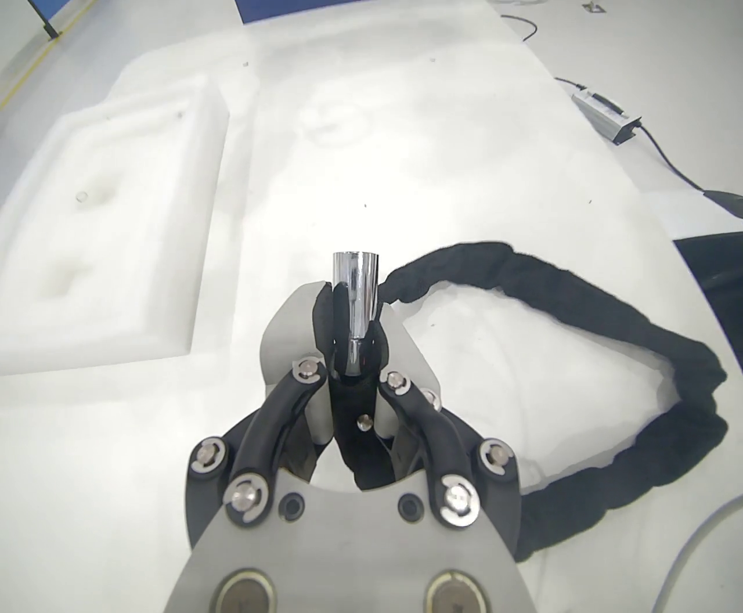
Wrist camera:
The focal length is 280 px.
Prompt: Before I go further, how long is the cylinder in inches? Round it. Tell me briefly.
Response: I'd say 2 inches.

Prompt: Tell me how far into the scene the cylinder sits, measured from the camera. Use inches. Round it. Tell me briefly.
Response: I'd estimate 4 inches.

